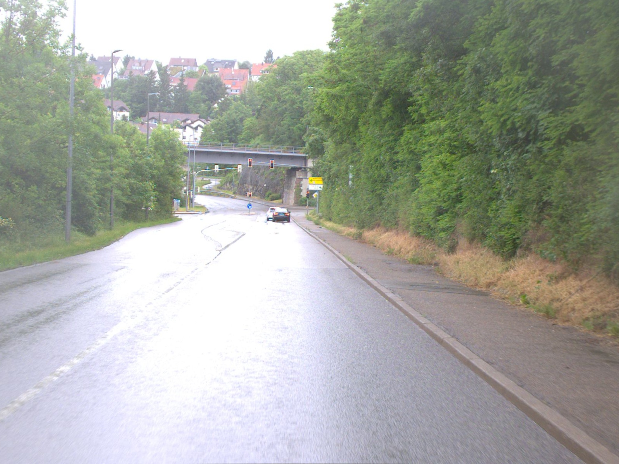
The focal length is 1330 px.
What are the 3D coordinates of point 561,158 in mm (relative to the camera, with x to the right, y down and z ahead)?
(4459, -1297, 23553)

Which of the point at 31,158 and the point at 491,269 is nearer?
the point at 491,269

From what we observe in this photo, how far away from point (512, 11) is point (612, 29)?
6.96m

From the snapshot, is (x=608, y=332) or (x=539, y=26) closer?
(x=608, y=332)

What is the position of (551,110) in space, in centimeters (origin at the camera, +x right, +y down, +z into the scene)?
(435, -217, 2387)

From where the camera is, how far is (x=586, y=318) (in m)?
18.8

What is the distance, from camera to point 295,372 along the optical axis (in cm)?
1229

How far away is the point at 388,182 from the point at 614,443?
182 ft

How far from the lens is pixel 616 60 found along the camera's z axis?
1972 cm

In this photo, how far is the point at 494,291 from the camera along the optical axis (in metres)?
25.6

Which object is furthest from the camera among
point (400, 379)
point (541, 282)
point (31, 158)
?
point (31, 158)

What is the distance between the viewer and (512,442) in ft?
29.3

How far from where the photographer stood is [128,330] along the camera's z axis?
16.5m

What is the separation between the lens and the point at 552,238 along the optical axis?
24.3 m

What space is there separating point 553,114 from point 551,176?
1.37 m

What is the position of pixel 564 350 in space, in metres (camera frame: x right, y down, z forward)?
(2.80, 1.29, 14.62)

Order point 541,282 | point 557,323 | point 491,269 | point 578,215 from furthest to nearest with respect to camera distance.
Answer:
1. point 491,269
2. point 541,282
3. point 578,215
4. point 557,323

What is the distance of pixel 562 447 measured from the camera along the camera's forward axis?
8752 mm

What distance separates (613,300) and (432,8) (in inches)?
468

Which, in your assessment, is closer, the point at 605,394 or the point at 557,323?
the point at 605,394

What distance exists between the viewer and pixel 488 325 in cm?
1725

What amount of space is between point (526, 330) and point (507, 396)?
6081mm

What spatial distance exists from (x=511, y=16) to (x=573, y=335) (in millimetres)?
12529
